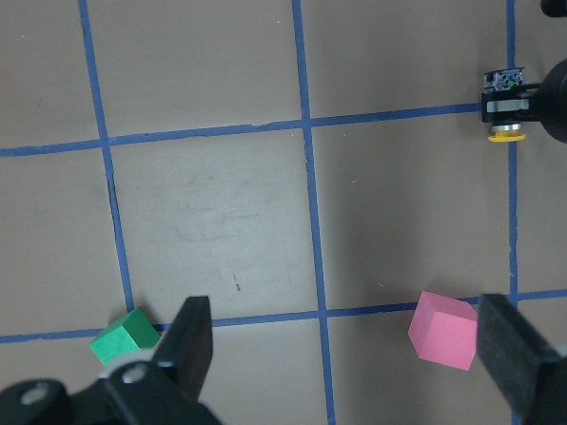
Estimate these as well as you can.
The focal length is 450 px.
**Suppose the image were accidentally flipped left-to-right. On which side of centre would the pink cube located at x=442, y=329 then be, left or right?**
left

**If the image were mistakenly rotated 180 degrees, which side of centre would the green cube located at x=131, y=332 land on, left or right?**
right

**Going left to right through the image, is the pink cube located at x=442, y=329 the first of the pink cube located at x=442, y=329 and the green cube located at x=131, y=332 you would count?**
no

